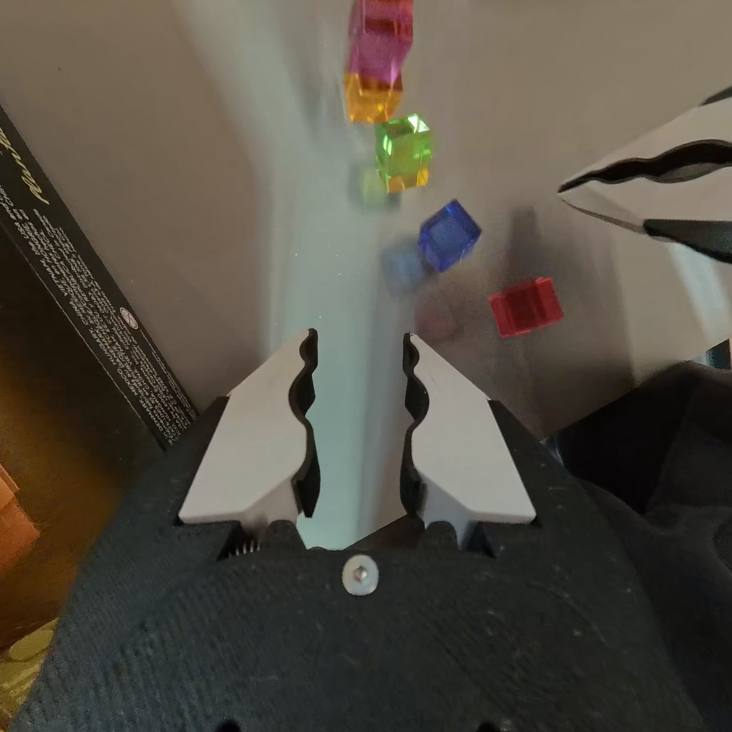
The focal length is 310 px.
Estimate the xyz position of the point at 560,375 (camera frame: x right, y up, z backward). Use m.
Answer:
(0.158, -0.008, -0.250)

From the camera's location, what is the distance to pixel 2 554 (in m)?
0.106

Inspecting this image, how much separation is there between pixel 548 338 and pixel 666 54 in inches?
9.71

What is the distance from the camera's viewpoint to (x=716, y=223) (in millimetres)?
139

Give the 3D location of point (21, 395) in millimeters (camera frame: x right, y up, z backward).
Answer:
(-115, -10, -103)

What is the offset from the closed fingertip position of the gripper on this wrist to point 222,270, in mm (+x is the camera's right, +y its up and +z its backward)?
(-79, 38, -17)

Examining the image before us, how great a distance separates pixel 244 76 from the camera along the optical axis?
0.534 feet

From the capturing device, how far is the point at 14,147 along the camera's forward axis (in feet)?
0.411

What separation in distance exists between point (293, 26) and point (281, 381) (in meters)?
0.201

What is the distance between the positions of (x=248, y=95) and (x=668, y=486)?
0.336m

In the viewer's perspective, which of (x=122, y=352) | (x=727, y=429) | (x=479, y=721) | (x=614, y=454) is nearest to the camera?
(x=479, y=721)

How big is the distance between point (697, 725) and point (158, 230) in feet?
0.737

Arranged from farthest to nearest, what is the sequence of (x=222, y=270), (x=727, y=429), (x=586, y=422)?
(x=586, y=422) > (x=727, y=429) > (x=222, y=270)

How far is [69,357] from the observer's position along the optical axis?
106 millimetres

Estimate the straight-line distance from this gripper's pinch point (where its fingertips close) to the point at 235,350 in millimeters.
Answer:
79

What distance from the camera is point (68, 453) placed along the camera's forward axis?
109 millimetres

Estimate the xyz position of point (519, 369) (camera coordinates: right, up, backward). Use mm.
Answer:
(119, -3, -237)

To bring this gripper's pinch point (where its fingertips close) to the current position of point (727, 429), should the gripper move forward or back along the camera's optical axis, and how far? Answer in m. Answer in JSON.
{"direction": "forward", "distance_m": 0.039}

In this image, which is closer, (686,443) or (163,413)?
(163,413)

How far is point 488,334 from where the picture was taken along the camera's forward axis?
0.740 feet

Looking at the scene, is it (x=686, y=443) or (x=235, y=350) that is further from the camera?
(x=686, y=443)

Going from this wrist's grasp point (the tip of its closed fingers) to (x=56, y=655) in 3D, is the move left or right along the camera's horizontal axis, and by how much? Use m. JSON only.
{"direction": "left", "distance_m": 0.045}

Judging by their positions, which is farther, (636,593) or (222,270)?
(222,270)

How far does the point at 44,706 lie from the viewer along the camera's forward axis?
0.132 ft

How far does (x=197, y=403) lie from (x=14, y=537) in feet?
0.267

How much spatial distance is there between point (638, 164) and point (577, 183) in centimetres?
3.1

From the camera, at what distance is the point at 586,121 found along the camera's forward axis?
23.0cm
